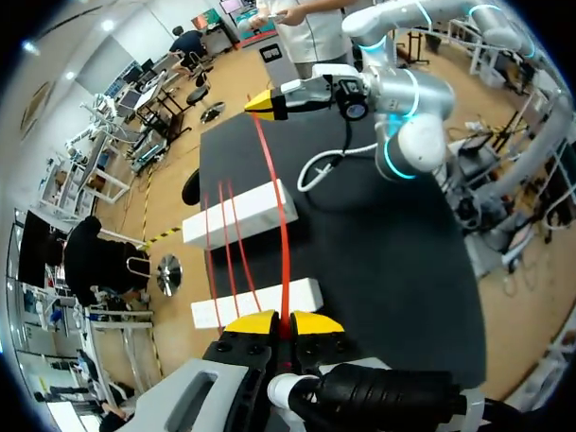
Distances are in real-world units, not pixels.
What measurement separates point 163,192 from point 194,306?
2.004 meters

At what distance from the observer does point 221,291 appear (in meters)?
0.498

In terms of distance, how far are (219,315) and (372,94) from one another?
509 millimetres

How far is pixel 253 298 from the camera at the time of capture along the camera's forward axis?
1.169 ft

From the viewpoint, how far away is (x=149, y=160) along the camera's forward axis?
220.4cm

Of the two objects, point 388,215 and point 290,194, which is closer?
point 388,215

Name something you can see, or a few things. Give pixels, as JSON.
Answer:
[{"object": "red tape", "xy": [283, 229]}]

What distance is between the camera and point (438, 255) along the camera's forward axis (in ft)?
1.215

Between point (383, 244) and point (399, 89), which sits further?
point (383, 244)

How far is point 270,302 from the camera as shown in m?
0.345

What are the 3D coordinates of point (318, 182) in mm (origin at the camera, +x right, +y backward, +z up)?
(80, -525, 88)

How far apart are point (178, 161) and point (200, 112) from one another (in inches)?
31.93

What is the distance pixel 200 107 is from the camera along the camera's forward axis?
234.1cm

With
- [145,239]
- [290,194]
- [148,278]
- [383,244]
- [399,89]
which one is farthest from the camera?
[145,239]

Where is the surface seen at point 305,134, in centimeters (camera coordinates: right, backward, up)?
(5.4, -59.6, 25.7)

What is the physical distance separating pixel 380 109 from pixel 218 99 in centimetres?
263.7

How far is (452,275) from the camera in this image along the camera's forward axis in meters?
0.342

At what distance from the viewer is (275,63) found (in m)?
1.314
